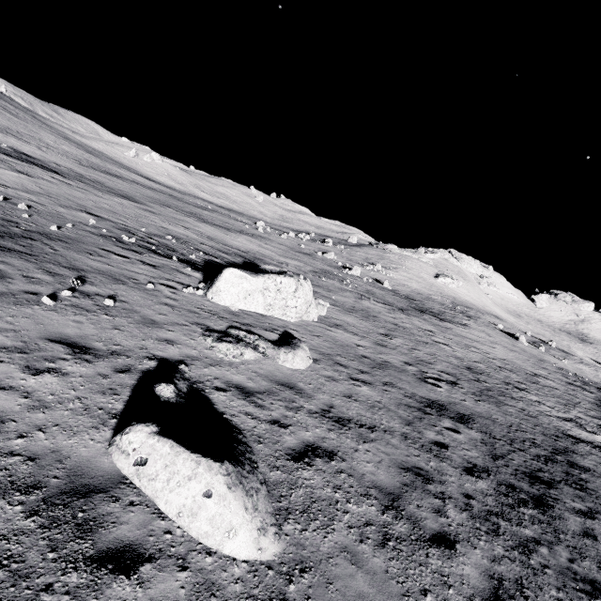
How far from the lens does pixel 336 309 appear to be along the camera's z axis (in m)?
23.5

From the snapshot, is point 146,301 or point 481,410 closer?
point 146,301

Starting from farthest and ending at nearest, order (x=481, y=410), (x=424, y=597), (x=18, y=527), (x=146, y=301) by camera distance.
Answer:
(x=481, y=410), (x=146, y=301), (x=424, y=597), (x=18, y=527)

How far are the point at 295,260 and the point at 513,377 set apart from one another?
25878 mm

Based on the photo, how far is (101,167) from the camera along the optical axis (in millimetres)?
45781

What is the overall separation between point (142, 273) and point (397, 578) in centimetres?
1327

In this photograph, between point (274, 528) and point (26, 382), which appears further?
point (26, 382)

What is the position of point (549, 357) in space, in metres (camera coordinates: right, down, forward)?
(39.33, 8.96, 47.41)

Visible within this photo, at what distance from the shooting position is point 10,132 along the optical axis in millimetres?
38312

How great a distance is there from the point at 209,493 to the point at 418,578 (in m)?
3.83

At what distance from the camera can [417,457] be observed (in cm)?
856

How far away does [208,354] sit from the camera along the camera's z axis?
9219 millimetres

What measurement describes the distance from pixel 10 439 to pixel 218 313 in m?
8.15

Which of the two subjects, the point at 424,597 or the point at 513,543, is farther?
the point at 513,543

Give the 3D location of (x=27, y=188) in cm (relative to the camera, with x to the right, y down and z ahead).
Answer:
(-1708, -703, 1881)

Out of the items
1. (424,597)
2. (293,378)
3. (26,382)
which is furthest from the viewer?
(293,378)

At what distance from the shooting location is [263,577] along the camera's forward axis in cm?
421

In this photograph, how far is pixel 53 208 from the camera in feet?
56.2

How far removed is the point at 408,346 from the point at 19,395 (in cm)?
2017

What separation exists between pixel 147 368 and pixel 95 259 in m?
7.83

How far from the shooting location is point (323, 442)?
750 cm

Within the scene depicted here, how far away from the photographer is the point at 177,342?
29.9 ft

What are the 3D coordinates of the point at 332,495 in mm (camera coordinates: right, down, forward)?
(652, 3918, 6043)
